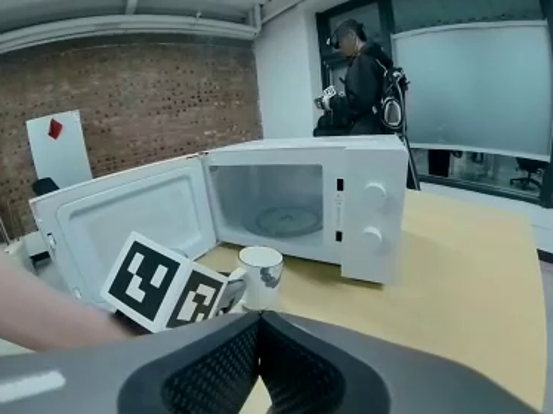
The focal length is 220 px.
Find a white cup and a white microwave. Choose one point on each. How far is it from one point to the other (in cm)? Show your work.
White cup: at (260, 263), depth: about 34.0 cm
White microwave: at (327, 198), depth: about 41.3 cm
Difference across the image: about 16.2 cm
Depth difference = 41.3 - 34.0 = 7.3 cm
Straight-line distance = sqrt(difference across the image^2 + depth difference^2) = sqrt(16.2^2 + 7.3^2) = 17.8 cm
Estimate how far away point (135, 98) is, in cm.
245.0
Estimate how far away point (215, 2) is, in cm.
232.8
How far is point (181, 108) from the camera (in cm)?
282.7
